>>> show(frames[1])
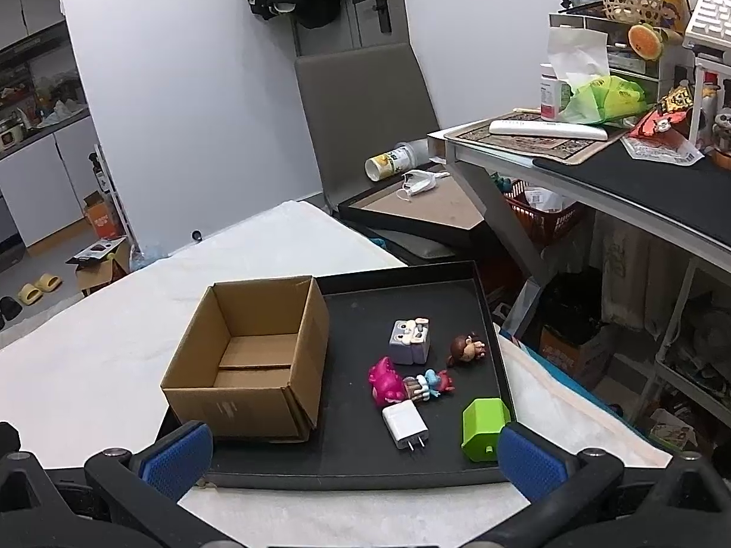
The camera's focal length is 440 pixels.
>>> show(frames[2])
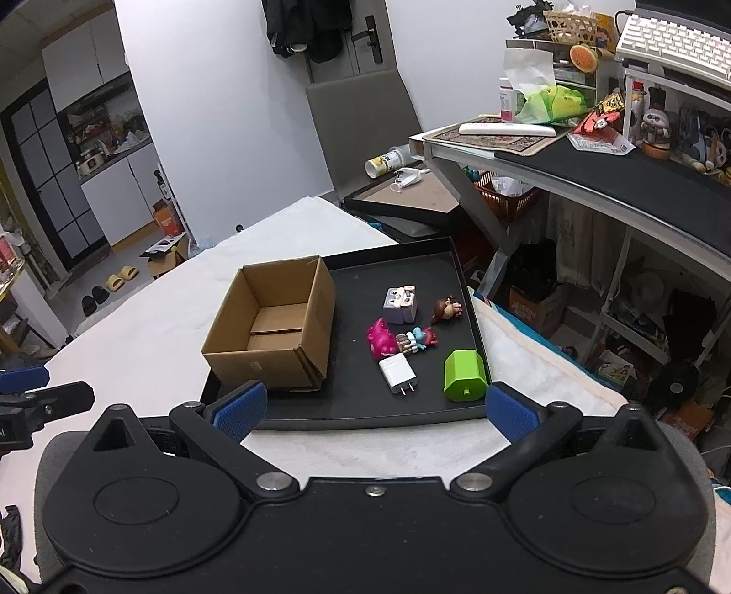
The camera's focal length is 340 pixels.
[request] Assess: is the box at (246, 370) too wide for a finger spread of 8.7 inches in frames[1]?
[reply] No
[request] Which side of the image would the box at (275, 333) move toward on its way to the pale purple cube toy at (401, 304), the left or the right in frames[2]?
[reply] right
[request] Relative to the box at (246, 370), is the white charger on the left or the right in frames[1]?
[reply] right
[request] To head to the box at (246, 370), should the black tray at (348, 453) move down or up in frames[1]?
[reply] up
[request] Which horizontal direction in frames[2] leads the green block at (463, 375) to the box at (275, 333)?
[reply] left
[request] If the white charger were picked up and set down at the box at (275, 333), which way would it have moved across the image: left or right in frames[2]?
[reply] left
